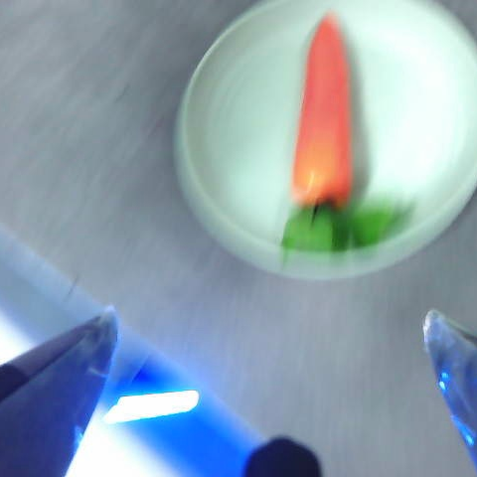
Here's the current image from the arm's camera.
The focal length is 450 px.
the carrot at column 321, row 179 left-right relation to gripper	Right.
side shift to align with the plate at column 420, row 77	Right by 9.7 cm.
fingertip advance needed to reach the plate at column 420, row 77	20.2 cm.
the carrot at column 321, row 179 approach depth from the fingertips	14.3 cm.
